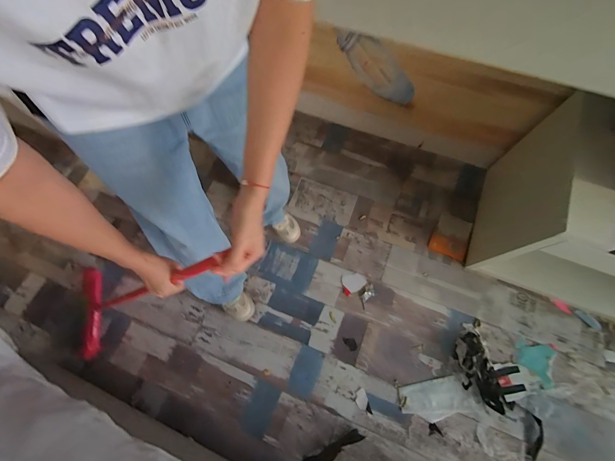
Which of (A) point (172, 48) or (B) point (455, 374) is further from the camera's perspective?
(B) point (455, 374)

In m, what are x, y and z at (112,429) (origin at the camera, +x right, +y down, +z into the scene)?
(-0.486, 0.494, 0.680)

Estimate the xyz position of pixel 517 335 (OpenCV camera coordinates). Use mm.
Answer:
(752, 376, 978)

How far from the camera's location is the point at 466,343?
952mm

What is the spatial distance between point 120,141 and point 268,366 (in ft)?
2.861

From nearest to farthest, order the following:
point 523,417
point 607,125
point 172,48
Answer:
1. point 172,48
2. point 607,125
3. point 523,417

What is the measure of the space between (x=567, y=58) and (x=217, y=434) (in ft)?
4.526

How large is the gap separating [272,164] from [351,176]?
933 millimetres

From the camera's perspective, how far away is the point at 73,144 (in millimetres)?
432

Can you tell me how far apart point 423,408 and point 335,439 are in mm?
315

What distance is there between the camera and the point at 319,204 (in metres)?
1.240

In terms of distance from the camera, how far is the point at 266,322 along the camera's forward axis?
3.513 feet

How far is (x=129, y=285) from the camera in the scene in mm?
1130

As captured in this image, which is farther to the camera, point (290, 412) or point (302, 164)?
point (302, 164)

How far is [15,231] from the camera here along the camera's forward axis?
1201 millimetres

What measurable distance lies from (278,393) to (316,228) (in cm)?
65.4

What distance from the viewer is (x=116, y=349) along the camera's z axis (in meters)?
1.066

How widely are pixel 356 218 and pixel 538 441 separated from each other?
94.6cm

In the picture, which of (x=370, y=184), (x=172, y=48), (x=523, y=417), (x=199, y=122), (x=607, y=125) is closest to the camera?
(x=172, y=48)

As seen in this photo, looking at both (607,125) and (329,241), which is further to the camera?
(329,241)

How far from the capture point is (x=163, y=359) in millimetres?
1033

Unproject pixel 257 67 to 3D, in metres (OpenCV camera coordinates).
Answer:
(-0.064, -0.210, 0.350)

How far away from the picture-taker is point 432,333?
3.315 ft
